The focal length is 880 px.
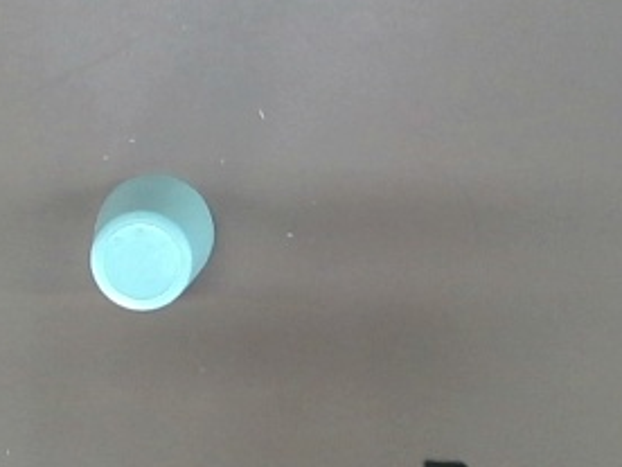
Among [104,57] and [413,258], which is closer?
[104,57]

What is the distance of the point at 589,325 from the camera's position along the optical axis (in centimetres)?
59.8

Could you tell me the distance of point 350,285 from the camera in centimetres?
57.9

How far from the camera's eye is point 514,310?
591 mm

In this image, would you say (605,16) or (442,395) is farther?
(442,395)

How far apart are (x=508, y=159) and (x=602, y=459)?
216 millimetres

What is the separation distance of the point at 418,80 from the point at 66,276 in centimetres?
25.9

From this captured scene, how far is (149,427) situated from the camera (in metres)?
0.588

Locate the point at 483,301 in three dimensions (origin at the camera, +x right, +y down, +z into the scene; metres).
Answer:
(0.111, 0.043, 0.588)

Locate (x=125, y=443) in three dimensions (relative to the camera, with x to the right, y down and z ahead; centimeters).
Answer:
(-12.6, 14.0, 58.9)

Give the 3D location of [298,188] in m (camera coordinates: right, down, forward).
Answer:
(-0.009, -0.030, 0.563)

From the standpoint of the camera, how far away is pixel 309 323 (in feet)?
1.910

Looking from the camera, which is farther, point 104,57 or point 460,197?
point 460,197

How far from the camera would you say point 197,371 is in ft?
1.912

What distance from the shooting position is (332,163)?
1.841 feet

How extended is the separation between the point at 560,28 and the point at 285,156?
7.51 inches

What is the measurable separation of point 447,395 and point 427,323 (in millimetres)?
52

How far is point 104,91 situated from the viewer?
539mm

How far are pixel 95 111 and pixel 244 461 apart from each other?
253 millimetres

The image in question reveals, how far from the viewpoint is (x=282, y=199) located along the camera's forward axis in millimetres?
563

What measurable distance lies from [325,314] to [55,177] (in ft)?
0.647
